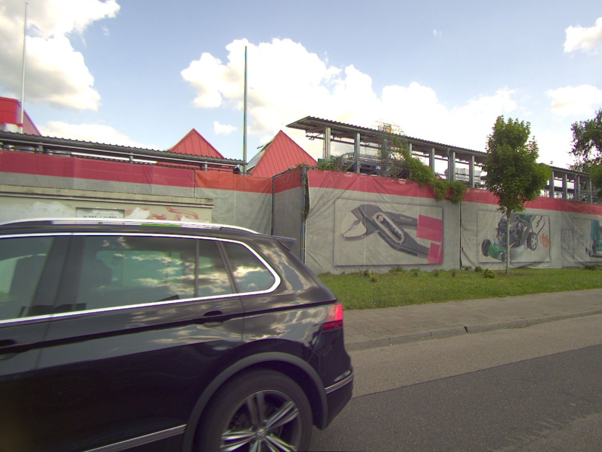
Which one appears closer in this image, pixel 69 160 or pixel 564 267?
pixel 69 160

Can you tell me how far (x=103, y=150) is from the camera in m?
15.2

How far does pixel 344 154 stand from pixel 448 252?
23.3ft

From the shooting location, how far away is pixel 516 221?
19.9 metres

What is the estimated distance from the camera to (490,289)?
36.4 feet

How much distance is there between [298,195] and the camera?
1430 cm

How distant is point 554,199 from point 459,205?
8.23 metres

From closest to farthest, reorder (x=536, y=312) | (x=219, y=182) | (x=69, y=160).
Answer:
(x=536, y=312) → (x=69, y=160) → (x=219, y=182)

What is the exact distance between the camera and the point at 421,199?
54.7 feet

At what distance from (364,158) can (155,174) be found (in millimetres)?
8400

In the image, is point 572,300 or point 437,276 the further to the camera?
point 437,276

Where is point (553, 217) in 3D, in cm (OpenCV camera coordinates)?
(1515, -50, 2128)

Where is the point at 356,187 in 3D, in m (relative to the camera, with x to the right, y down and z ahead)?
(2.32, -1.53, 15.17)

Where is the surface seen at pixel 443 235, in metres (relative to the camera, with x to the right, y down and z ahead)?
(6.83, 0.42, 17.35)

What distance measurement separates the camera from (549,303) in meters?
9.89

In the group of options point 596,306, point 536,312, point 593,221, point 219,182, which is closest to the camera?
point 536,312

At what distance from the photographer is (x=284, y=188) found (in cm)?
1554

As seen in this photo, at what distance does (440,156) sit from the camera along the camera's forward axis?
804 inches

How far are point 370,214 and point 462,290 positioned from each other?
5.52 metres

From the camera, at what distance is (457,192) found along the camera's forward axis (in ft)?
57.3

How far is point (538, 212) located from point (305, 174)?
15044 mm

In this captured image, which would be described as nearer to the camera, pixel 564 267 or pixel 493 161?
pixel 493 161

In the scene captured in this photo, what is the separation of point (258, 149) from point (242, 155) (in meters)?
33.8
